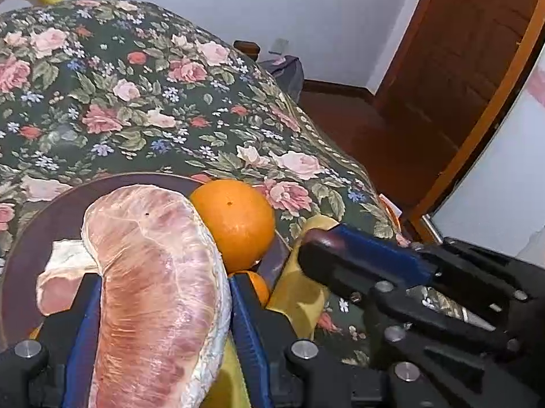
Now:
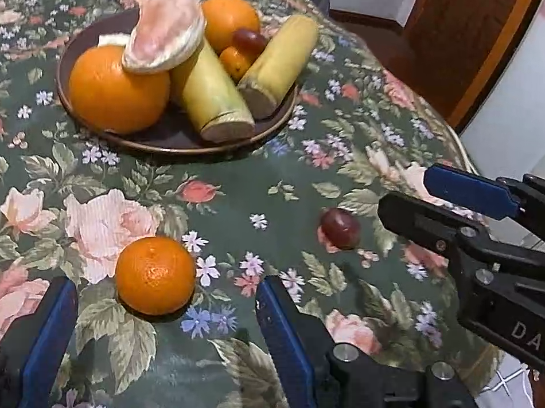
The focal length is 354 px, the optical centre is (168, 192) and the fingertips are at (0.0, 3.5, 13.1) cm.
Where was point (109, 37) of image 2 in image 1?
[64, 250]
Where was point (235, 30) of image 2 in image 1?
[253, 259]
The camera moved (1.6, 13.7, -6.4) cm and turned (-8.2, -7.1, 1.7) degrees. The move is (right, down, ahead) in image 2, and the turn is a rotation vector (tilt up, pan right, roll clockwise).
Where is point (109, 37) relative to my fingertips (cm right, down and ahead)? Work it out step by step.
Match in image 1: (64, 250)
Lens distortion: too large to triangulate
Estimated depth ≈ 28.0 cm
Right of the camera ≈ -5.1 cm
Down from the camera ≈ -13.4 cm
From the fingertips = (right, down, depth) − fingertips = (-5.1, -13.4, 28.0) − (0.0, 3.5, 13.1) = (-5.1, -16.9, 14.9) cm
Between the fingers? no
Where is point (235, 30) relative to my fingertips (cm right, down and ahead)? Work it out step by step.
Match in image 1: (253, 259)
Lens distortion: too large to triangulate
Estimated depth ≈ 26.3 cm
Right of the camera ≈ 5.5 cm
Down from the camera ≈ -13.2 cm
From the fingertips = (right, down, depth) − fingertips = (5.5, -13.2, 26.3) − (0.0, 3.5, 13.1) = (5.5, -16.7, 13.2) cm
Between the fingers? no
